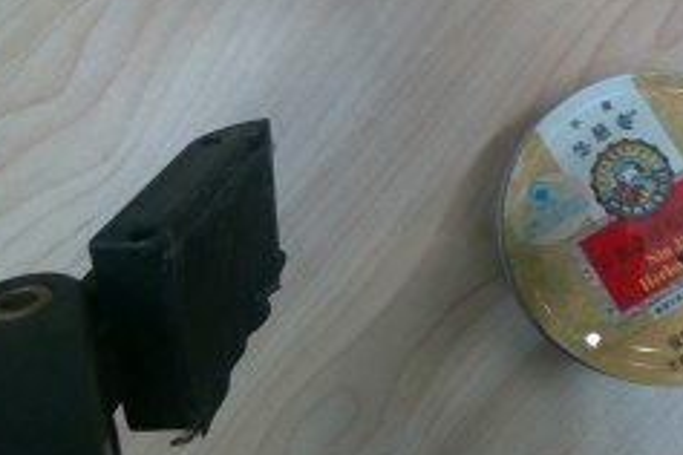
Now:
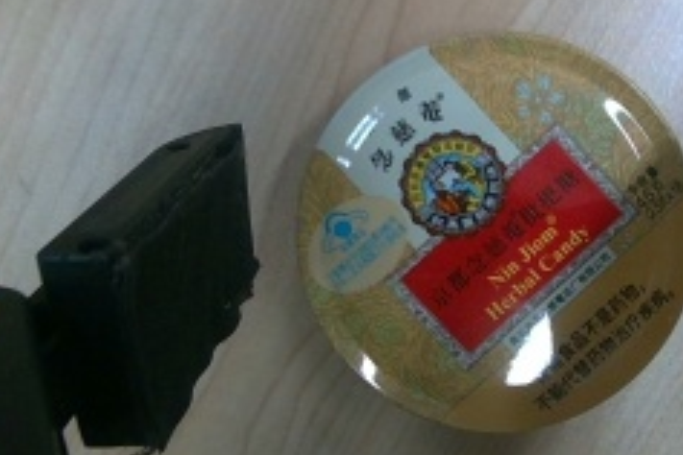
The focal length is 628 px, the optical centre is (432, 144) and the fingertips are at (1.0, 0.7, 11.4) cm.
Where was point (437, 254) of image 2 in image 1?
[610, 229]
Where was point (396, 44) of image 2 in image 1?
[590, 78]
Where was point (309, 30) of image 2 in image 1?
[523, 55]
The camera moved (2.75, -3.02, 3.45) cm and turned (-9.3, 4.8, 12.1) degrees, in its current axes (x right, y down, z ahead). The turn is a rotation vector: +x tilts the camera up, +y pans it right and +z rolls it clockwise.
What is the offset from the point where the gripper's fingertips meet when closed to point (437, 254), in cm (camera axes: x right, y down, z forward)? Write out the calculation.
In image 1: (610, 229)
Lens distortion: small
Without the rotation = (610, 229) rotated by (9.3, -4.8, -12.1) degrees = (557, 94)
Disparity in y = 94 - 254 = -160 px
Pixels from centre = 94 - 144 = -50 px
Depth = (focal length × move down - pixels from centre × move ahead) / disparity = (628 × (-3.02) - (-50) × 3.45) / (-160) = (-1896.56 - (-172.5)) / (-160) = -1724.06 / (-160) = 10.8 cm
Right of the camera = (x - centre x) × depth / focal length = (437 - 432) × 10.8 / 628 = 0.1 cm
Down from the camera = (y - centre y) × depth / focal length = (254 - 144) × 10.8 / 628 = 1.9 cm
Offset = (right, down, depth) - fingertips = (0.1, 1.9, 10.8) - (1.0, 0.7, 11.4) = (-0.9, 1.2, -0.6) cm
Would the fingertips close on that exact spot? yes
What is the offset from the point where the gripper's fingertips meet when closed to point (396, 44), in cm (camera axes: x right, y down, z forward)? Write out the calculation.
In image 1: (590, 78)
Lens distortion: small
Without the rotation = (590, 78) rotated by (9.3, -4.8, -12.1) degrees = (511, -52)
Disparity in x = 511 - 396 = 115 px
Pixels from centre = 511 - 432 = 79 px
Depth = (focal length × move right - pixels from centre × move ahead) / disparity = (628 × 2.75 - 79 × 3.45) / 115 = (1727 - 272.55) / 115 = 1454.45 / 115 = 12.6 cm
Right of the camera = (x - centre x) × depth / focal length = (396 - 432) × 12.6 / 628 = -0.7 cm
Down from the camera = (y - centre y) × depth / focal length = (44 - 144) × 12.6 / 628 = -2.0 cm
Offset = (right, down, depth) - fingertips = (-0.7, -2.0, 12.6) - (1.0, 0.7, 11.4) = (-1.7, -2.7, 1.2) cm
Would the fingertips close on that exact spot? no
